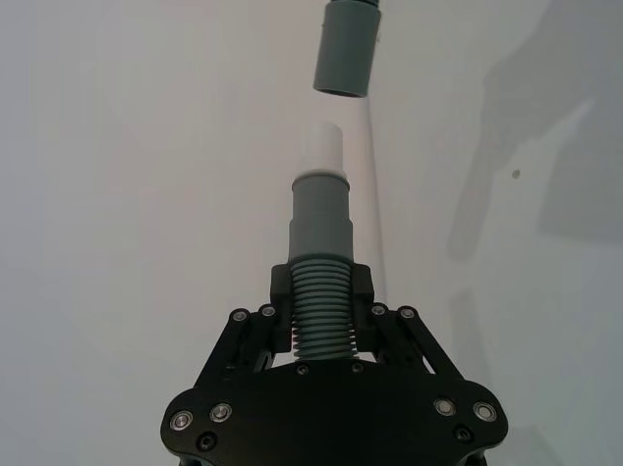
For the spot at (352, 413) and the spot at (622, 192), whose distance to the camera is larger?
[A] the spot at (352, 413)
[B] the spot at (622, 192)
Answer: B
What's the z-distance of the spot at (341, 338) from the camera?
[A] 13.8 cm
[B] 25.5 cm
Answer: A
So is the spot at (434, 159) further from the camera than 60 cm, would you say?
[A] No
[B] Yes
Answer: A
Can you tell if the spot at (314, 326) is closer to the camera than the spot at (400, 405)?
[A] No
[B] Yes
Answer: A
From this vantage point, how far off is the spot at (335, 423)?
[A] 8.7 cm
[B] 1.9 cm
[C] 0.9 cm
[D] 4.0 cm
Answer: A
How far is the spot at (352, 413) away from the spot at (341, 338)?
[A] 4.9 cm
[B] 2.3 cm
Answer: A
